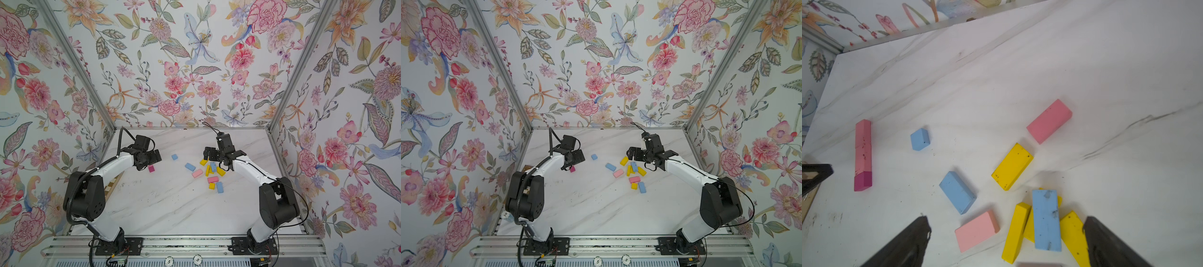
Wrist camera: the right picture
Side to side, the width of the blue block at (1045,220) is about 2.9 centimeters.
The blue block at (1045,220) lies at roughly 18.5 centimeters from the camera.
